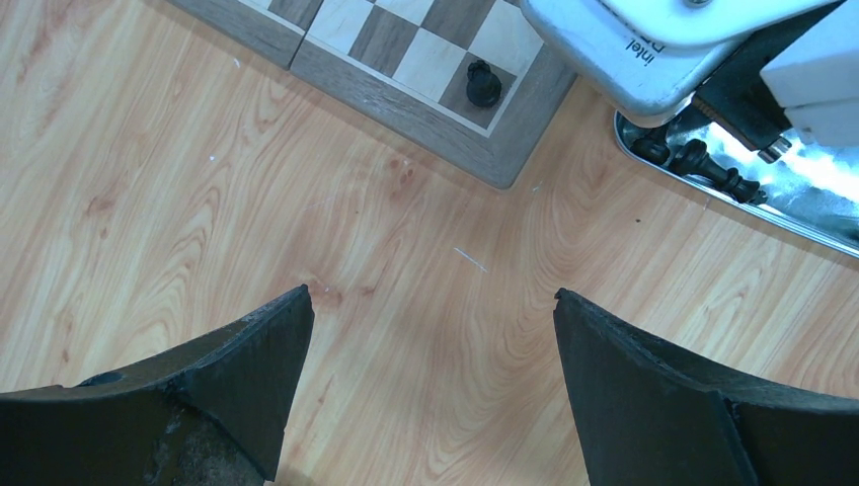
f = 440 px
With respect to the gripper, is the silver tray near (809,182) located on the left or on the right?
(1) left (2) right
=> 2
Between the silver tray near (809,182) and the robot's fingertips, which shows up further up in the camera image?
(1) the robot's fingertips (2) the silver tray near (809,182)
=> 2
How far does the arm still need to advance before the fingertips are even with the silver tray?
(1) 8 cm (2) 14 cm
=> 1
